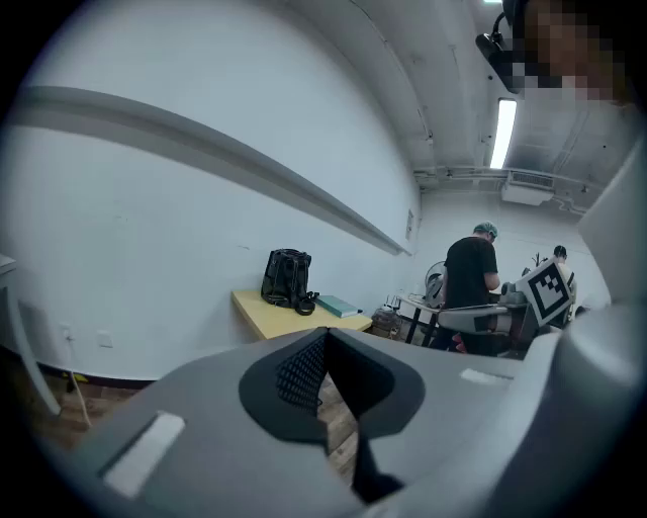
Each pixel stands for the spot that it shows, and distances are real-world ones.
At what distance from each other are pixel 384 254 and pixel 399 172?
1.26 m

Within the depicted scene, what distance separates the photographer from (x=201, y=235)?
2.076 feet

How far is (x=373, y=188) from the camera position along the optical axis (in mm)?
1429

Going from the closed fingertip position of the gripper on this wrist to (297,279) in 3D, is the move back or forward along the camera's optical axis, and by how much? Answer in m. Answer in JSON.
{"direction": "forward", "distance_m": 0.682}

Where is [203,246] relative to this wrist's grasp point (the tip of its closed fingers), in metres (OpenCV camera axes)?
(-0.616, -0.106, 0.540)

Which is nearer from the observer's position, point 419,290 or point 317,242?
point 317,242

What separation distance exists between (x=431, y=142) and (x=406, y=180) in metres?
0.73

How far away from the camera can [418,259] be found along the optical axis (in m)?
3.16

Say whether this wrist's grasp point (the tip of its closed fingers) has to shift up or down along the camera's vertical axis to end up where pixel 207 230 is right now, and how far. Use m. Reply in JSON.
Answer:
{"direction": "up", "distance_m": 0.187}

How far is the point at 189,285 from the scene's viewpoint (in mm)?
616

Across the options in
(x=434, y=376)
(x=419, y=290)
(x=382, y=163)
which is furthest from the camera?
(x=419, y=290)

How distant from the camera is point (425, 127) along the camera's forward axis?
4.750ft

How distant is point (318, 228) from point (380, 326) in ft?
6.36

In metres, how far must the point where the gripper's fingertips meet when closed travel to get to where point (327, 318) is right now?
0.71

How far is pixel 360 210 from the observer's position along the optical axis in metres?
1.31

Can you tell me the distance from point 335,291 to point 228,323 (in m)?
0.98

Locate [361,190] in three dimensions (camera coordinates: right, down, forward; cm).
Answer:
(32.6, -58.9, 127.6)

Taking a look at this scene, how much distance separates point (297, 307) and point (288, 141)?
896 millimetres

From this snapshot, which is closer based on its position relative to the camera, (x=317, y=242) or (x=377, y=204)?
(x=317, y=242)

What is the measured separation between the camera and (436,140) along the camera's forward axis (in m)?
1.65

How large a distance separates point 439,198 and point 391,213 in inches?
85.67

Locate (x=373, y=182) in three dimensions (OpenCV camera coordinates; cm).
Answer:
(49.3, -75.2, 141.8)

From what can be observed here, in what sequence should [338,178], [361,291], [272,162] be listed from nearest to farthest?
[272,162]
[338,178]
[361,291]

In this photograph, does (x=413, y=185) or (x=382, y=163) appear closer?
(x=382, y=163)

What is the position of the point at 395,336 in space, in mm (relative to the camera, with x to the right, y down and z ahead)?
(1147, 1288, 2176)

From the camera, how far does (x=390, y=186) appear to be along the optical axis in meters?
1.75

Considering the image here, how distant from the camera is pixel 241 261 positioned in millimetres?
809
